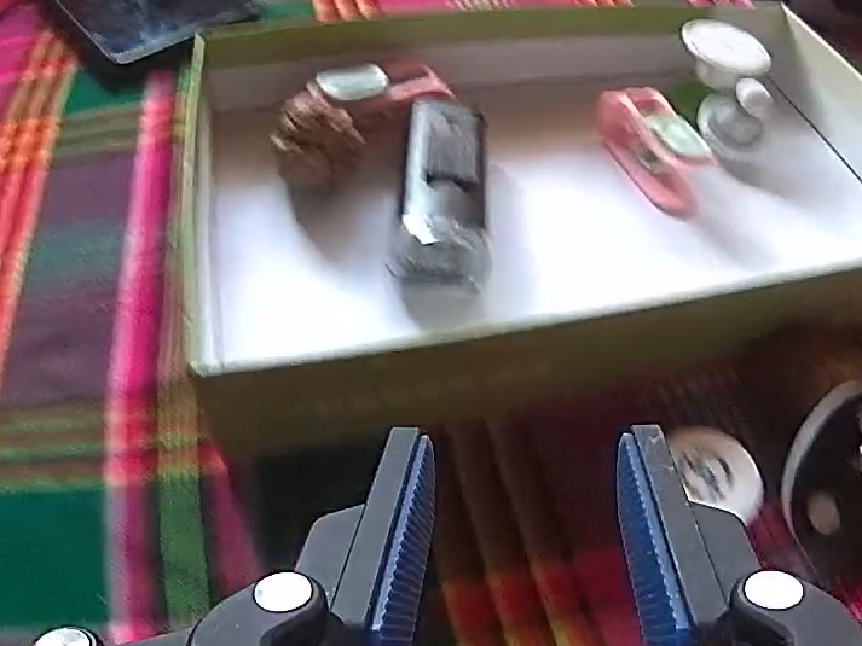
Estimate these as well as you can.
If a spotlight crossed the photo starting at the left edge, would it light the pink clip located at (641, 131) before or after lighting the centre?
after
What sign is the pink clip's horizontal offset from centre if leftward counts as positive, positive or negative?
negative
